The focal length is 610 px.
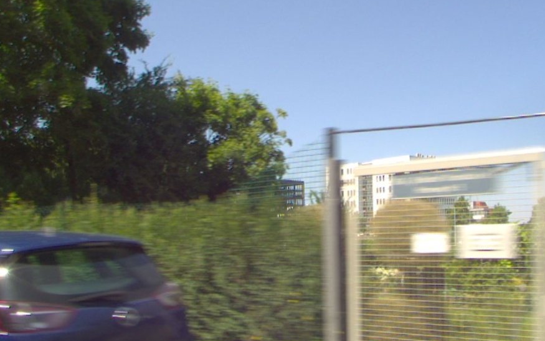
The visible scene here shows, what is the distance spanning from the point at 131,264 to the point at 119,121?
50.8 ft

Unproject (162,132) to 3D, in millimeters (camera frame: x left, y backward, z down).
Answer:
(3407, -19488, -1114)

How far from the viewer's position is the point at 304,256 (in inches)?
214

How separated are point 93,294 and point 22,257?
1.52ft

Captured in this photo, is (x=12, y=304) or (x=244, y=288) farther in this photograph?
(x=244, y=288)

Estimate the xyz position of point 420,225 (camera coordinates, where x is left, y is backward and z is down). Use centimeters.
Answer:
(-150, -612, 53)

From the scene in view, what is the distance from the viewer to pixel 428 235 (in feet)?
20.2

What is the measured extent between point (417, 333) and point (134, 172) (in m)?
13.5

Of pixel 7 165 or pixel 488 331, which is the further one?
pixel 7 165

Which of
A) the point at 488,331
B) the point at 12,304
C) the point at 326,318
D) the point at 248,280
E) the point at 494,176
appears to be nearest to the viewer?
the point at 12,304

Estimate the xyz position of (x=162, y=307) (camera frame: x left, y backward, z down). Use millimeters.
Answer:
(727, -4014, 869)

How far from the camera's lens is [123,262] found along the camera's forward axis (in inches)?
170

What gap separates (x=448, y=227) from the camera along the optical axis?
626 cm

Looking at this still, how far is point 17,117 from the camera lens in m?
19.1

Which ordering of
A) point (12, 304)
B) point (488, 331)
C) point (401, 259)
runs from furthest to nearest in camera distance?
1. point (488, 331)
2. point (401, 259)
3. point (12, 304)

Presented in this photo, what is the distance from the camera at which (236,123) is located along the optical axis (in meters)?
22.4

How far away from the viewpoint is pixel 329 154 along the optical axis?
5.18 m

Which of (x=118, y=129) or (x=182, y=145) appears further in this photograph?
(x=182, y=145)

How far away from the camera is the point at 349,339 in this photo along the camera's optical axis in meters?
5.13

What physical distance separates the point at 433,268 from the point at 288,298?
7.16ft

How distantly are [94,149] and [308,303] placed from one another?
16480 millimetres

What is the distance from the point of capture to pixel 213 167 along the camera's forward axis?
62.2 ft

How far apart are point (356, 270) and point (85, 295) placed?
2227 millimetres
